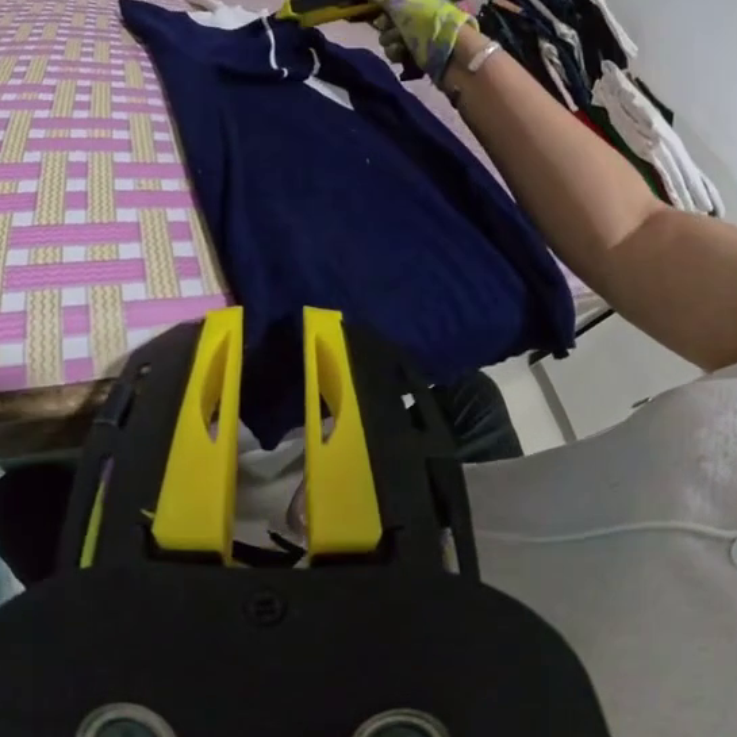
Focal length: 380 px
**Question:** The surface at [560, 64] — depth in cm?
**Answer:** 84.8 centimetres

**Question:** Determine whether the surface at [202, 189] is positioned at a distance of less than 40 centimetres from the camera. Reply YES or NO.
**Answer:** YES

**Question:** How much distance lies between the surface at [579, 395] and the surface at [184, 467], point to point in cm?
**Answer:** 207.6 centimetres

**Question:** Is the surface at [579, 395] further away from the camera than the surface at [169, 167]? Reply YES or NO.
**Answer:** YES

**Question:** Estimate the distance that separates the surface at [169, 167] and the surface at [202, 189]. [cm]
**Answer:** 3.2 centimetres

**Question:** Please estimate how far the surface at [560, 64] lies from the surface at [405, 491]. [cm]
**Answer:** 133.0 centimetres

